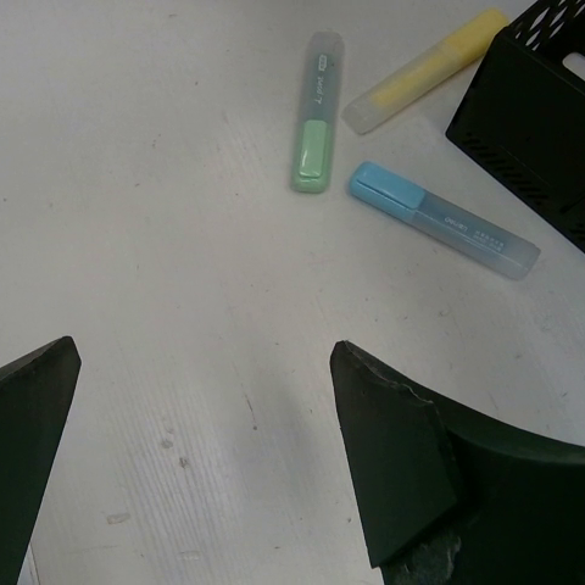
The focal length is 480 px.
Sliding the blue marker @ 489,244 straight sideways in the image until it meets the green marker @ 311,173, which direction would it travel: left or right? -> Left
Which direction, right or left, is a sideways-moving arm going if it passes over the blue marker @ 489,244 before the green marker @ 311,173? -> Left
